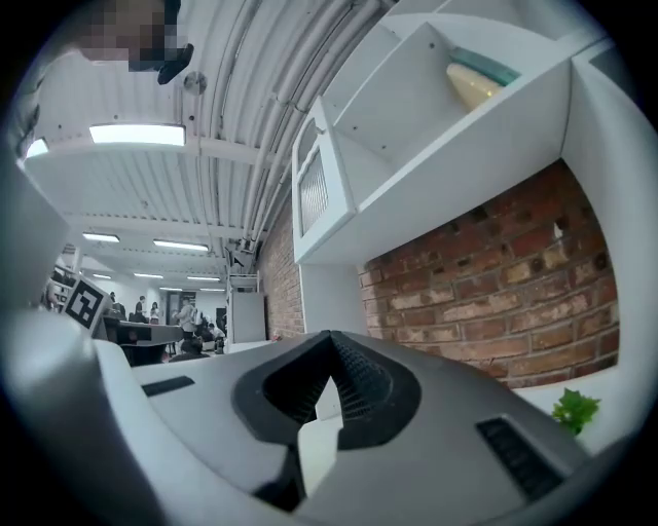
From where the picture was taken, the point at (367, 117) is about thirty-six centimetres away.
Looking through the camera, the point at (279, 117) is about one hundred one centimetres away.
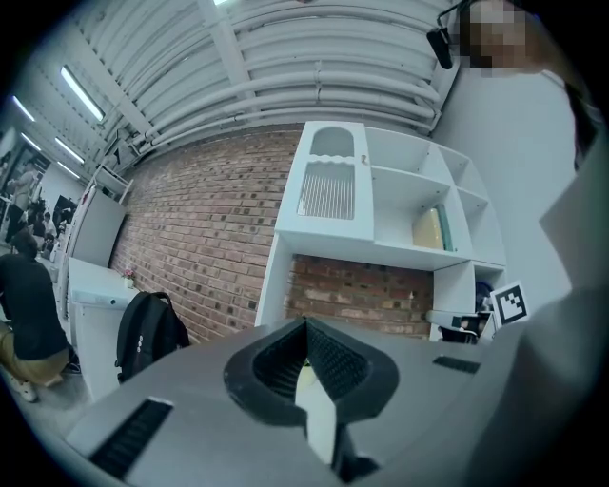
From where the picture was taken, the point at (239, 189) is about ninety-seven centimetres away.
Looking through the camera, the point at (296, 248) is about sixty-one centimetres away.
